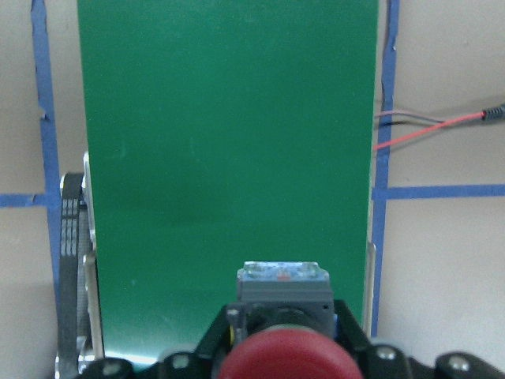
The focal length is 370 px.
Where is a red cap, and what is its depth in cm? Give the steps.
Position in the image: (284, 362)
Opposite edges: (230, 352), (346, 352)
Size in pixels = 346 − 230 = 116 px
Physical size ≈ 3.5 cm
Depth = focal length × physical size / size in pixels = 370 × 3.5 / 116 = 11.2 cm
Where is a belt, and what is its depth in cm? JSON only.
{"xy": [229, 141], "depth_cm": 19.1}
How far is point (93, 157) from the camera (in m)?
0.185
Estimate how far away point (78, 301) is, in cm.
20.9
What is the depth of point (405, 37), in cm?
26.0
